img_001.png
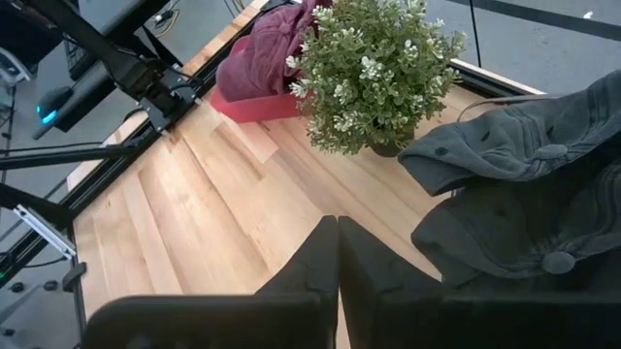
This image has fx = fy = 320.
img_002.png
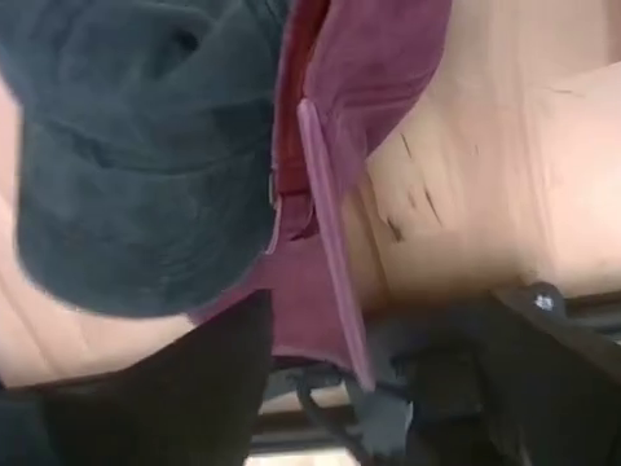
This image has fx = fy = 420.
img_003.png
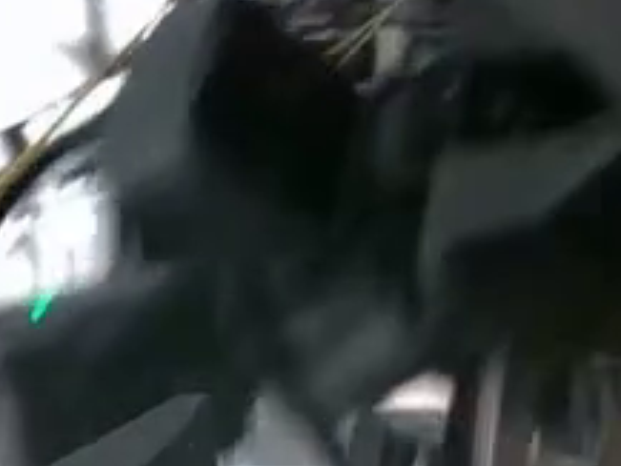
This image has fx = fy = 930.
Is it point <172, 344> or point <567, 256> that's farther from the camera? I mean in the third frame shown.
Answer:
point <172, 344>
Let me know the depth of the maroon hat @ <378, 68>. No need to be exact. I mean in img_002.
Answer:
approximately 140 millimetres
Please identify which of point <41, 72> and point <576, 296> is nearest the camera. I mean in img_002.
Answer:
point <41, 72>
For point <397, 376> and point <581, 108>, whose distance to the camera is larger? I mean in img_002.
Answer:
point <397, 376>
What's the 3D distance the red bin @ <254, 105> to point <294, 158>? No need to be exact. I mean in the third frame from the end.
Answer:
approximately 126 millimetres
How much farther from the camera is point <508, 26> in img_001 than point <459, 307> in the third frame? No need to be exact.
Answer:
1324 millimetres
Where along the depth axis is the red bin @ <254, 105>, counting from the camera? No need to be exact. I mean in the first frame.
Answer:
approximately 567 millimetres
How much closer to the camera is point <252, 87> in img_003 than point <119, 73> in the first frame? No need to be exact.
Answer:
420 millimetres
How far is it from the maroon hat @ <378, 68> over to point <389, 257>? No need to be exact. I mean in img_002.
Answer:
approximately 126 millimetres
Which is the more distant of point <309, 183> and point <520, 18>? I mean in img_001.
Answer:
point <520, 18>
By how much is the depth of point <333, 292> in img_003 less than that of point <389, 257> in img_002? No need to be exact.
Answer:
36 millimetres
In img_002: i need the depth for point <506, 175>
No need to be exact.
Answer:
approximately 210 millimetres
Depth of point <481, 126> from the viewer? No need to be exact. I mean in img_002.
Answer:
approximately 204 millimetres
